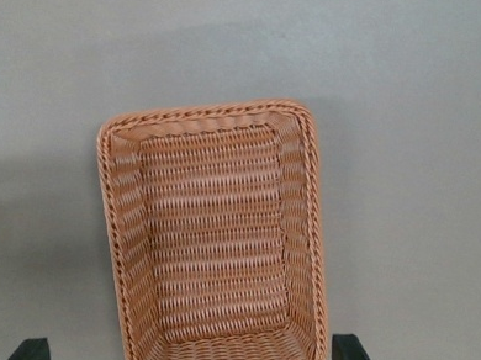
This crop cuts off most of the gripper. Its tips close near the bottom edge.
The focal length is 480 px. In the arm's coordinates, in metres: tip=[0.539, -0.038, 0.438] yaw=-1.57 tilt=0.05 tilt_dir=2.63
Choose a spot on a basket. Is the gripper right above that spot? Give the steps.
Basket: at (211, 188)
Spot straight below the gripper: (219, 163)
Gap right in the image ≈ -0.011 m
Gap up in the image ≈ -0.031 m
Image right, in the arm's axes = (cos(yaw), sin(yaw)) = (cos(-1.57), sin(-1.57)) = (0.001, -1.000)
Image up, in the arm's axes = (-sin(yaw), cos(yaw)) = (1.000, 0.001)
Move = gap right * image right + gap up * image up = -0.011 * (0.001, -1.000) + (-0.031) * (1.000, 0.001) = (-0.031, 0.011) m
Target = tip + move = (0.539, -0.038) + (-0.031, 0.011) = (0.508, -0.027) m
Length of the move = sqrt((-0.031)^2 + 0.011^2) = 0.033 m
Lined up (within 0.02 m)? 0.033 >= 0.02, so no
